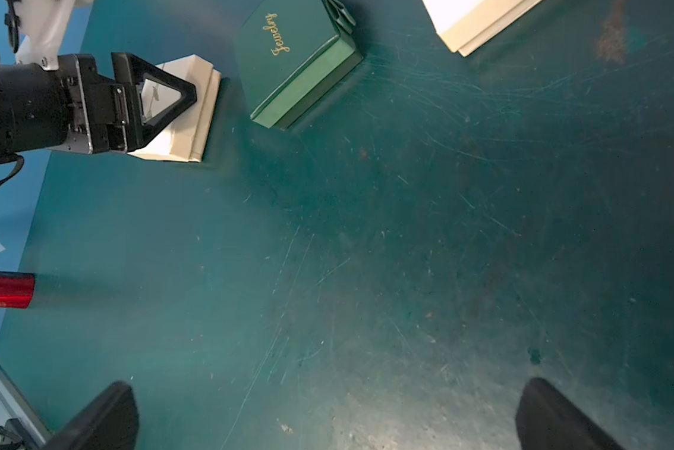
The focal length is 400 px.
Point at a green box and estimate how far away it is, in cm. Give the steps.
Pixel: (295, 47)
Edge pixels: (244, 90), (339, 0)
Apparent span = √((339 − 244)² + (90 − 0)²) = 131 px
Actual span ≈ 8.7 cm
Depth = focal length × actual span / apparent span = 400 × 8.7 / 131 = 26.6 cm
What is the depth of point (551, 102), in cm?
19.0
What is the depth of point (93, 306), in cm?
44.7
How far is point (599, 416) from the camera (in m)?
0.152
